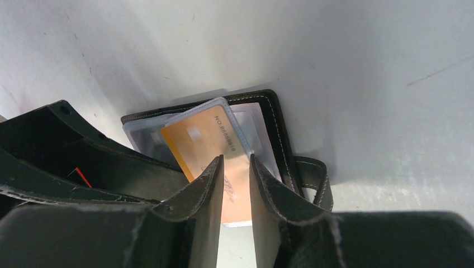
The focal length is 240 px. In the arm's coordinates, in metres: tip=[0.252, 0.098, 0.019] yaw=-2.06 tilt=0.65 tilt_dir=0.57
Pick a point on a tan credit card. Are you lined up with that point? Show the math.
Tan credit card: at (199, 137)
Going straight down, the gripper lands at: (240, 157)
Error right in the image ≈ -0.029 m
Error up in the image ≈ 0.006 m
Image right, in the arm's axes = (cos(yaw), sin(yaw)) = (cos(-2.06), sin(-2.06)) = (-0.470, -0.883)
Image up, in the arm's axes = (-sin(yaw), cos(yaw)) = (0.883, -0.470)
Move = error right × image right + error up × image up = -0.029 × (-0.470, -0.883) + 0.006 × (0.883, -0.470) = (0.019, 0.023) m
Goal = tip + move = (0.252, 0.098) + (0.019, 0.023) = (0.271, 0.121) m
Length of the move = √(0.019² + 0.023²) = 0.030 m
Lined up (within 0.02 m)? 0.030 ≥ 0.02, so no
